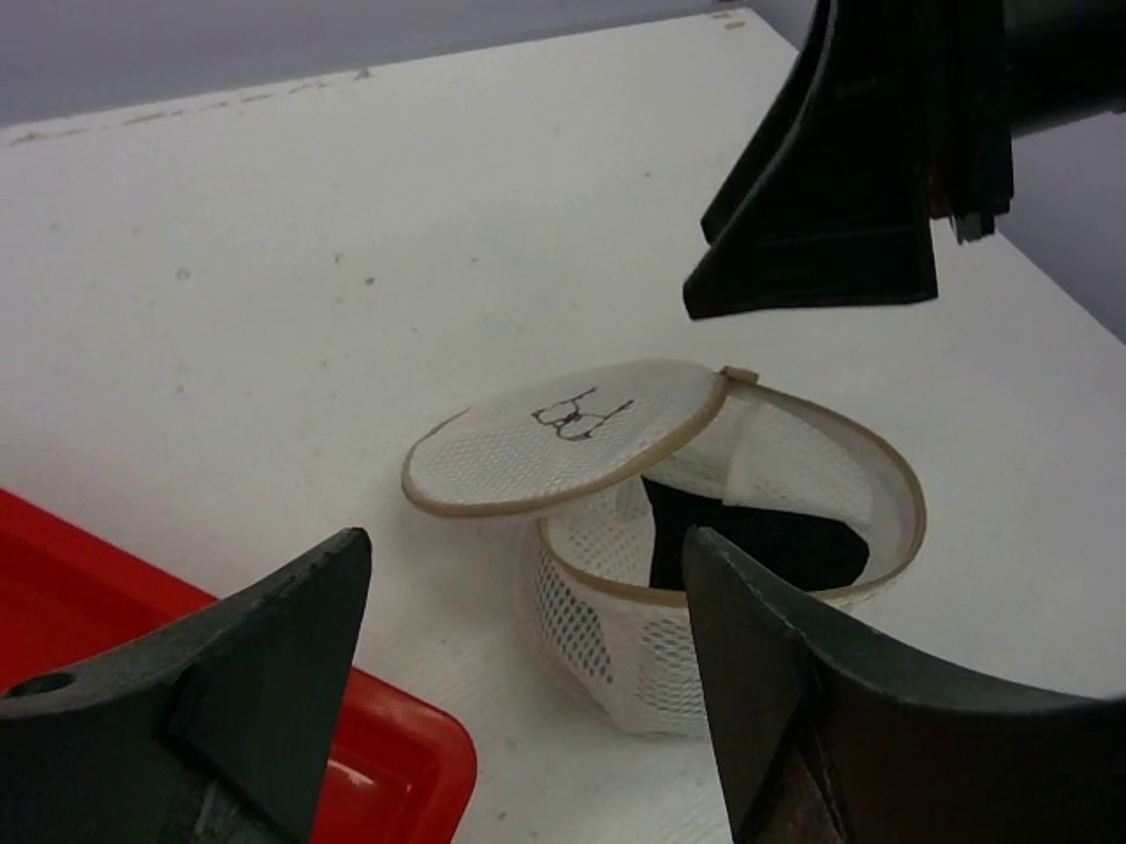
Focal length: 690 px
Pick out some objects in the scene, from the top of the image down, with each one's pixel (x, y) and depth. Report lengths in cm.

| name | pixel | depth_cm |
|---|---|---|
| black cloth | [810, 552] | 30.7 |
| white mesh basket | [586, 600] | 24.9 |
| red plastic tray | [402, 771] | 28.3 |

